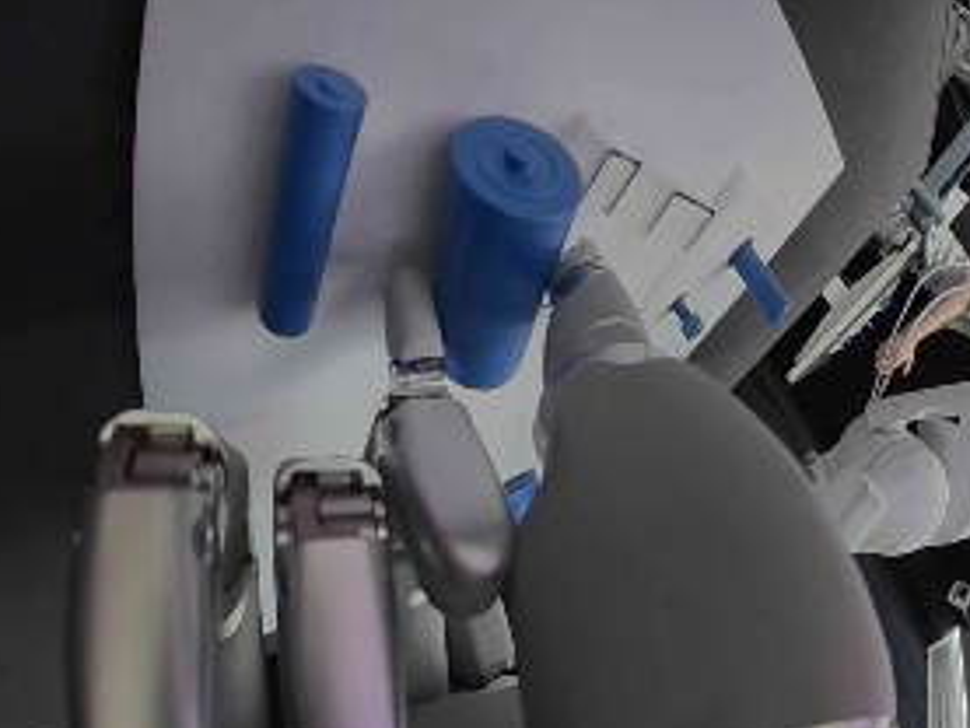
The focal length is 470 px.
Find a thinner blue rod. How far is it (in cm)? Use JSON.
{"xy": [309, 201], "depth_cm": 8.2}
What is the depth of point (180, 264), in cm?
8.7
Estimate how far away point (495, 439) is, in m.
0.268
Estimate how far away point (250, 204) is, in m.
0.089
